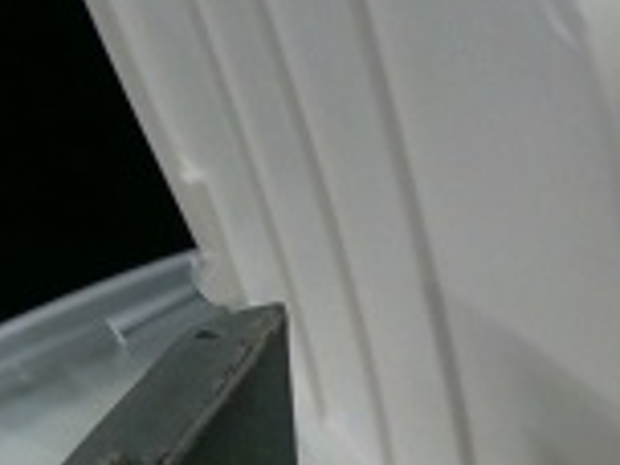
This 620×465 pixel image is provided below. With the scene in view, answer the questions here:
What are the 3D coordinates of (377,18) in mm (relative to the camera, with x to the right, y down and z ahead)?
(8, -25, 108)

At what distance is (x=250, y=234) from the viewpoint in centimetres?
20.1

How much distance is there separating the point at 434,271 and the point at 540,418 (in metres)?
0.03

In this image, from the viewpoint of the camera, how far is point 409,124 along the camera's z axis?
0.365ft

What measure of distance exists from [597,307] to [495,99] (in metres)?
0.02

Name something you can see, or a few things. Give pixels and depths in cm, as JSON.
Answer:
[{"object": "lid", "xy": [450, 132], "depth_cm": 10.2}]

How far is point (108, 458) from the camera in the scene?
0.07m

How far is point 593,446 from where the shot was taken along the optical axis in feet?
0.32

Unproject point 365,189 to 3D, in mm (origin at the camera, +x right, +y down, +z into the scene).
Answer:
(9, -6, 134)

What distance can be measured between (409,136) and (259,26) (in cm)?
4.4

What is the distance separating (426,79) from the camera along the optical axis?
10.3 cm

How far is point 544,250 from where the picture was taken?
0.302 ft

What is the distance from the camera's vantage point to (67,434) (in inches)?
9.10

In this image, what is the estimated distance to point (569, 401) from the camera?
9.9cm
